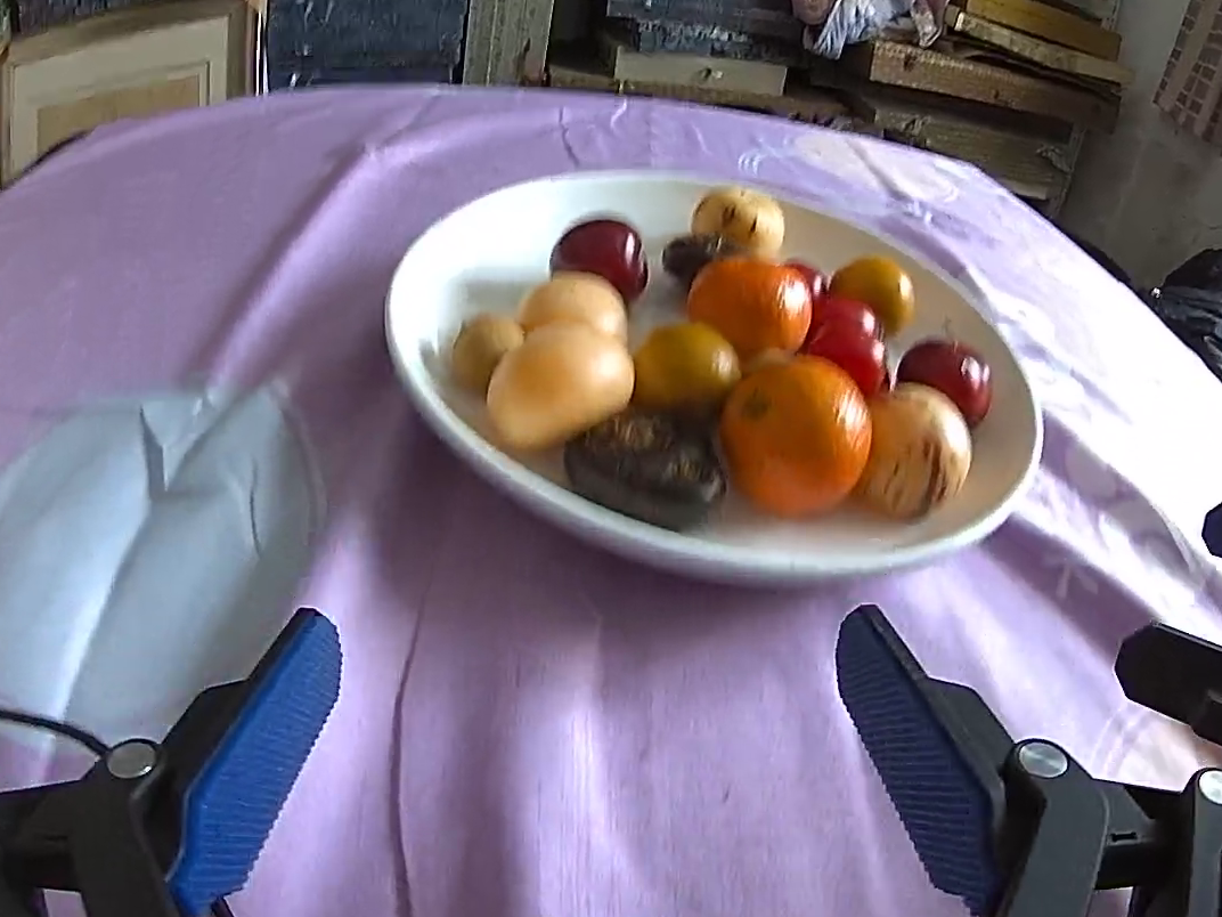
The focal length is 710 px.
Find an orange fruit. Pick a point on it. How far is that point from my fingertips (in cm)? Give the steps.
Where the fingertips would meet: at (588, 608), depth: about 13.1 cm
Orange fruit: at (792, 423), depth: about 19.9 cm
Ahead = object depth - fingertip depth = 19.9 - 13.1 = 6.8 cm
Right of the fingertips: about 5.9 cm
Down from the fingertips: about -3.5 cm
Straight-line distance = sqrt(ahead^2 + right^2 + down^2) = sqrt(6.8^2 + 5.9^2 + (-3.5)^2) = 9.7 cm
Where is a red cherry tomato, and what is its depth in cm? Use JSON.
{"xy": [944, 366], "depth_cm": 23.4}
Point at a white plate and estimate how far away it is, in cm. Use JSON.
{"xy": [475, 258], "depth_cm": 29.7}
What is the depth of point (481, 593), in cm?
19.5
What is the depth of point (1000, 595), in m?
0.21
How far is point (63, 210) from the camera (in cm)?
38.5
